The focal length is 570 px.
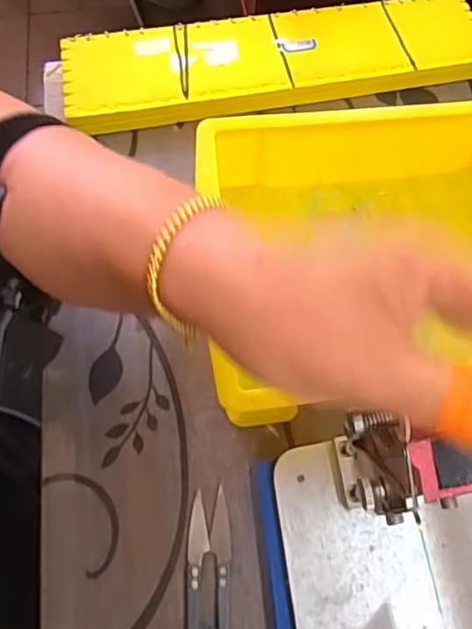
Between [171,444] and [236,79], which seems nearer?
[171,444]

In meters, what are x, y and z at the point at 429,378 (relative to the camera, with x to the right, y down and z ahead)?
(0.057, 0.016, 0.174)

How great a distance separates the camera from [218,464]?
1.181ft

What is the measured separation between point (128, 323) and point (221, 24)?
0.840 ft

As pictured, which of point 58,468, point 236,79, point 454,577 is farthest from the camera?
point 236,79

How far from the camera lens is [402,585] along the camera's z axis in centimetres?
32.1

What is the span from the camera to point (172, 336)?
38.3 cm

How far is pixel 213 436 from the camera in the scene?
36.5 centimetres

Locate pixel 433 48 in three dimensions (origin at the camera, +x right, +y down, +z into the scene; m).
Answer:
(0.167, -0.226, 0.437)

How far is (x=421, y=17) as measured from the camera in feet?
1.485

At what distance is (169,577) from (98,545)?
0.042 m

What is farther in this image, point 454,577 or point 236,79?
point 236,79

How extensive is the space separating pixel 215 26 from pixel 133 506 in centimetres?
35.3

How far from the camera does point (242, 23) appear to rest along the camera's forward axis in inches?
17.30

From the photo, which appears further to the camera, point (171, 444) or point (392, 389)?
point (171, 444)

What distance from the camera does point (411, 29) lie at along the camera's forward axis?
1.470ft

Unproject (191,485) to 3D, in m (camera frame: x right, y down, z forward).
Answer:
(-0.023, 0.089, 0.357)

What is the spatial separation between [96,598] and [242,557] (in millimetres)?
77

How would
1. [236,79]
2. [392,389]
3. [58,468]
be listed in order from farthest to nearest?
[236,79]
[58,468]
[392,389]

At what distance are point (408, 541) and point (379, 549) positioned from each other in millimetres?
16

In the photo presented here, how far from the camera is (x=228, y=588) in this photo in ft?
1.113

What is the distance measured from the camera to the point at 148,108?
0.418 meters
